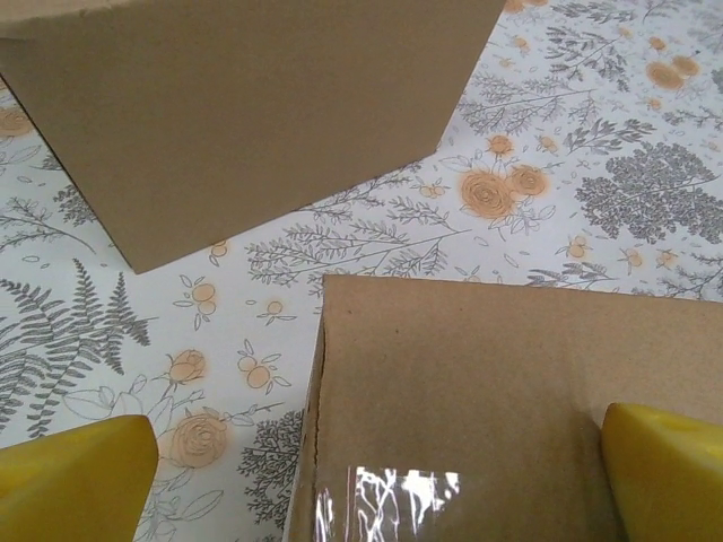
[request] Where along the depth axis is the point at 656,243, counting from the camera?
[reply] about 34.2 centimeters
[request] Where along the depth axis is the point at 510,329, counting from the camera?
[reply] about 10.5 centimeters
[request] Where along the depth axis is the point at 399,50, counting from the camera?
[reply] about 21.9 centimeters
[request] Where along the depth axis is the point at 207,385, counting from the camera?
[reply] about 23.9 centimeters
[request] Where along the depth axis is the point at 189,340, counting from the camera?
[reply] about 24.8 centimeters
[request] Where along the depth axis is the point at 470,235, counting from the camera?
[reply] about 31.5 centimeters
